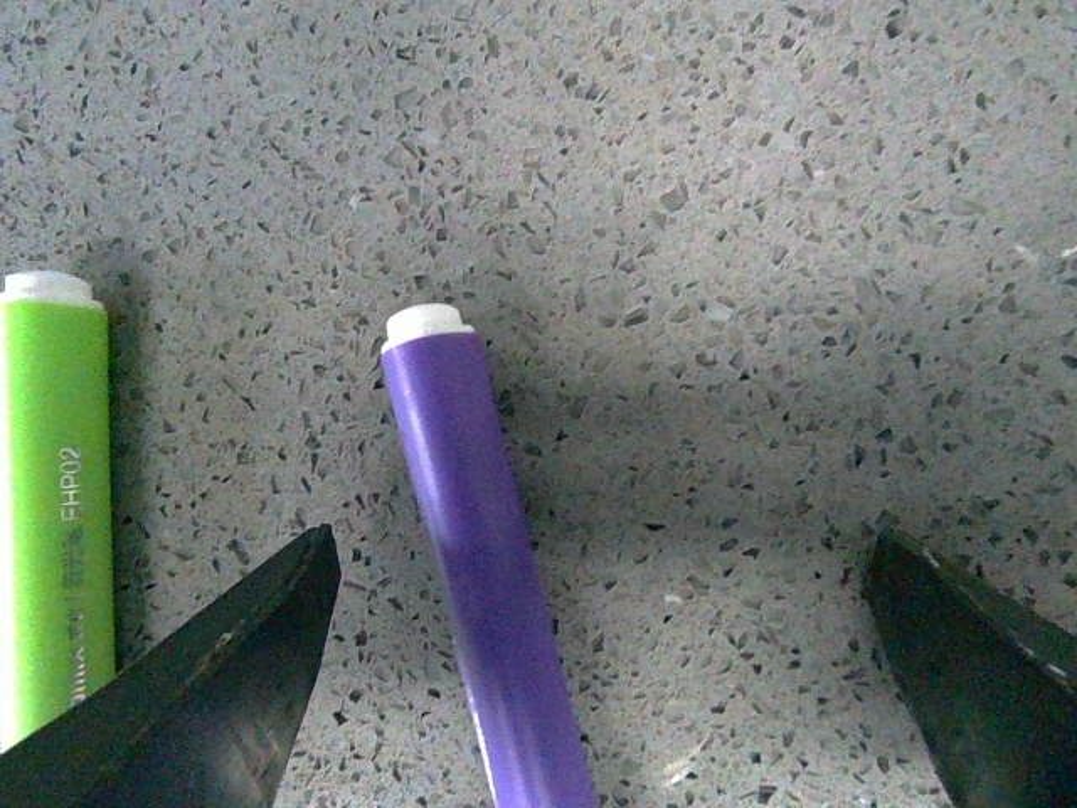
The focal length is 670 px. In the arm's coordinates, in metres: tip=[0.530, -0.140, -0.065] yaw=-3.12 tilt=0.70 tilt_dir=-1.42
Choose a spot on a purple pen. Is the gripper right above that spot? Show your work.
Purple pen: pixel (431, 354)
Going straight down, the gripper lands at: (596, 554)
Offset right in the image: about -0.023 m
Offset up in the image: about 0.029 m
Image right, in the arm's axes = (cos(yaw), sin(yaw)) = (cos(-3.12), sin(-3.12)) = (-1.000, -0.022)
Image up, in the arm's axes = (-sin(yaw), cos(yaw)) = (0.022, -1.000)
Move = offset right * image right + offset up * image up = -0.023 * (-1.000, -0.022) + 0.029 * (0.022, -1.000) = (0.024, -0.028) m
New position = tip + move = (0.530, -0.140) + (0.024, -0.028) = (0.554, -0.168) m
Distance to move = sqrt(0.024^2 + (-0.028)^2) = 0.037 m
Lined up (within 0.02 m)? 0.037 >= 0.02, so no
